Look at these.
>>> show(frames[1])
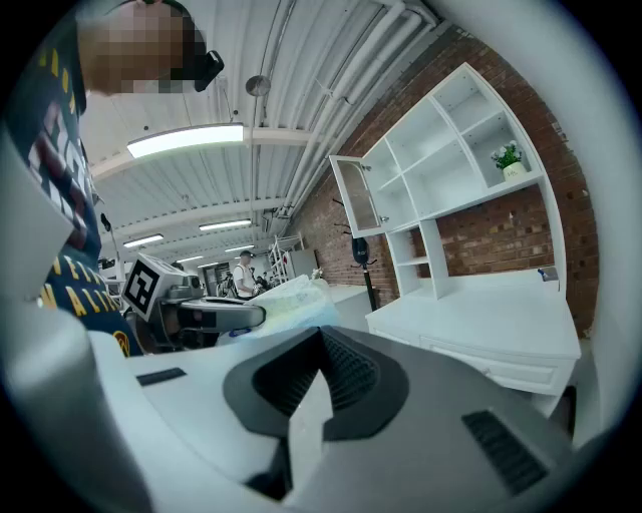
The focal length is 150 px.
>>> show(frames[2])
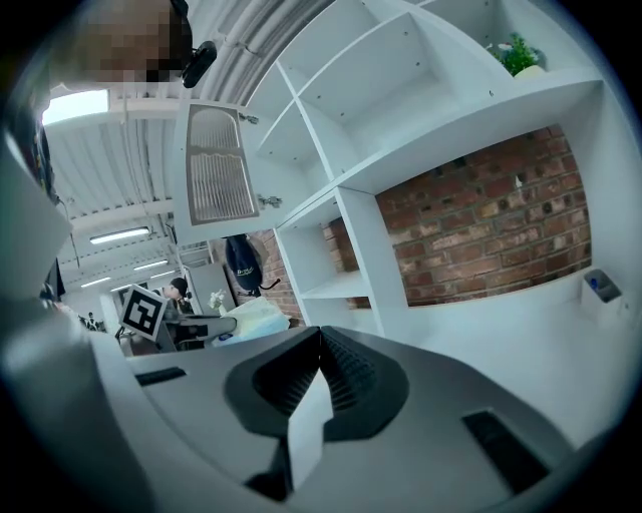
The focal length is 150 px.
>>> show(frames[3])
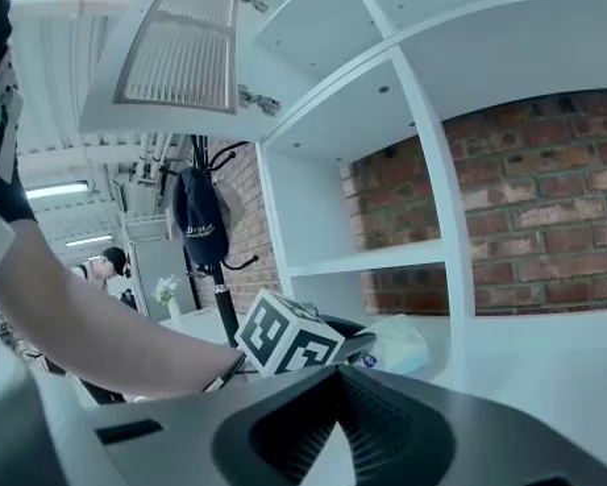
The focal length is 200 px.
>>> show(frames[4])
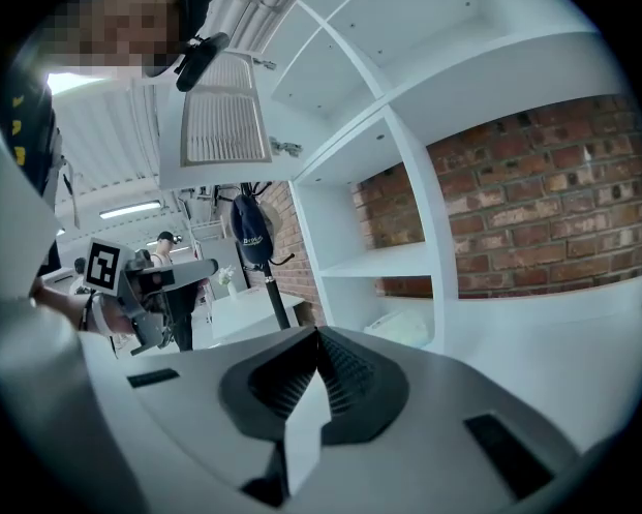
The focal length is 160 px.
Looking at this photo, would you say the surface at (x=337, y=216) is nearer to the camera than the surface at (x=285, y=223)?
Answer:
yep
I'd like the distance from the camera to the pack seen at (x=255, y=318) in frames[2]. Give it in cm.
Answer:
26 cm
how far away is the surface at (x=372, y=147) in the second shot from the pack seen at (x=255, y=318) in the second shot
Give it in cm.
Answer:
62 cm
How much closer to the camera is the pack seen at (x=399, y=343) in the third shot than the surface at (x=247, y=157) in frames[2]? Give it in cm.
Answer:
22 cm
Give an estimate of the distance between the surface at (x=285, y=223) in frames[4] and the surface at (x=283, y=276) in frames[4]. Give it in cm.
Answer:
45 cm
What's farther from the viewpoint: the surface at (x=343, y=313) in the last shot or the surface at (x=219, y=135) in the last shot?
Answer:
the surface at (x=343, y=313) in the last shot
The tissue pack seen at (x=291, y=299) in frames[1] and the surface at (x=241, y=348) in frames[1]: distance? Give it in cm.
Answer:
11 cm
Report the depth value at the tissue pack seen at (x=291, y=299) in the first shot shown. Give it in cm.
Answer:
17 cm
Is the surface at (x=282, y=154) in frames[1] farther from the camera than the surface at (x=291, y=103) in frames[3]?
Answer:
yep
